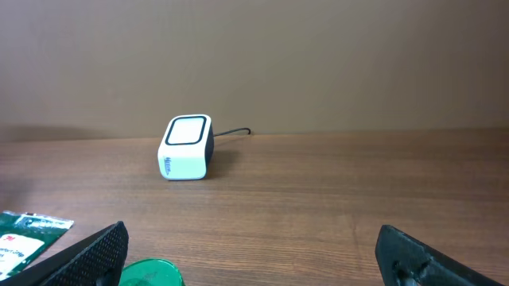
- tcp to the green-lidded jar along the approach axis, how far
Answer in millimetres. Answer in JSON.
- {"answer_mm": 73}
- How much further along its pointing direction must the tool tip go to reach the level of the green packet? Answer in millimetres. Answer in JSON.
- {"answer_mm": 217}
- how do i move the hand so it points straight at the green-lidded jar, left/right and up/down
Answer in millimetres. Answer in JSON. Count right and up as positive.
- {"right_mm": -82, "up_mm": -112}
